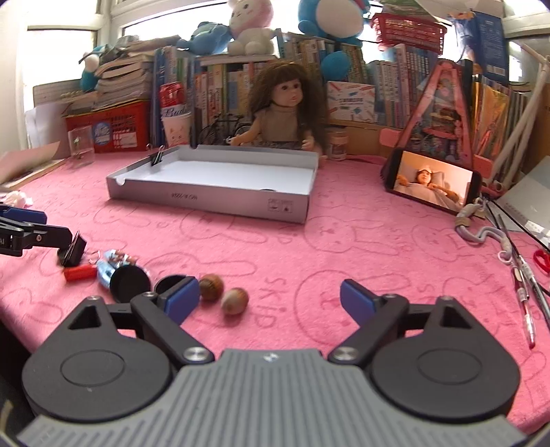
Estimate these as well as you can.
teleop here, will the small round brown nut at column 235, row 298 fit between the pads at 4 cm open? Format: JSON
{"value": true}

Distance from camera: which is greater, the small round brown nut at column 235, row 298 or the phone at column 438, row 183? Format: JSON
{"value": "phone"}

How distant is the phone at column 438, row 183 from the small round brown nut at column 235, row 298? Give it in centimetres. Format: JSON
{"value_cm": 36.3}

